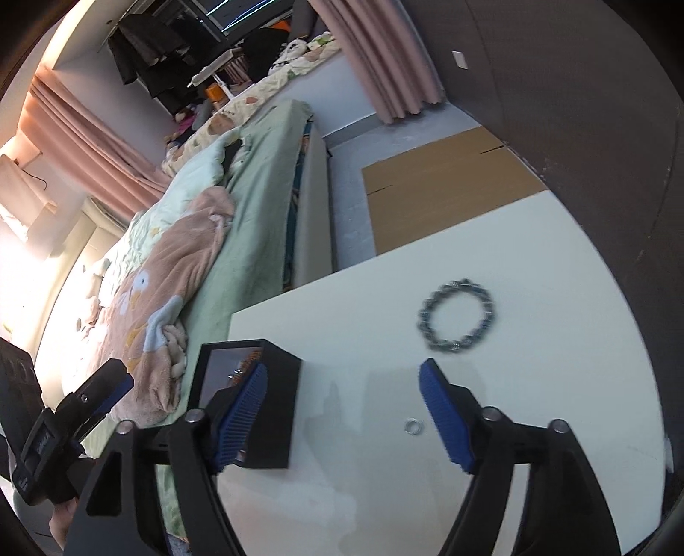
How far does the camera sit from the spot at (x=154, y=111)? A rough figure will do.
About 151 cm
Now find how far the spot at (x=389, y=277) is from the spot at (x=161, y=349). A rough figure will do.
About 38 cm
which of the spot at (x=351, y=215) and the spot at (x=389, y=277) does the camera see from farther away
The spot at (x=351, y=215)
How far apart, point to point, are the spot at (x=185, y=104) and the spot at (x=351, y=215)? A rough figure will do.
About 195 cm
